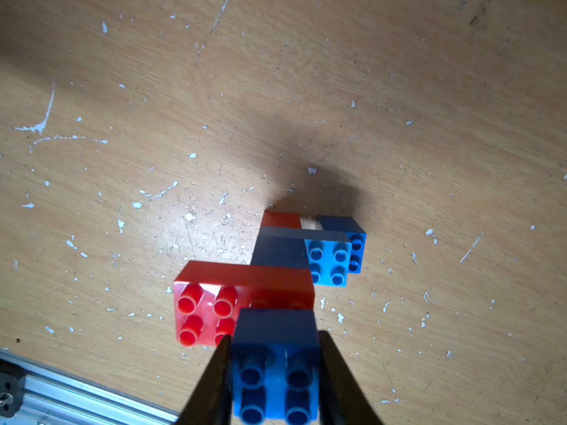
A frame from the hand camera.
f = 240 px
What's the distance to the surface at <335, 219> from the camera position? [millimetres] 210
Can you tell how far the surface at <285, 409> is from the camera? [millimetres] 70
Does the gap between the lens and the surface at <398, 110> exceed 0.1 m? yes
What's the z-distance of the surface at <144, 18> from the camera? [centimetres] 17.0
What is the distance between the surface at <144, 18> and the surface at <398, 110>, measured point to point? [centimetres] 20.5
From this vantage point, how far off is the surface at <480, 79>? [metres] 0.189
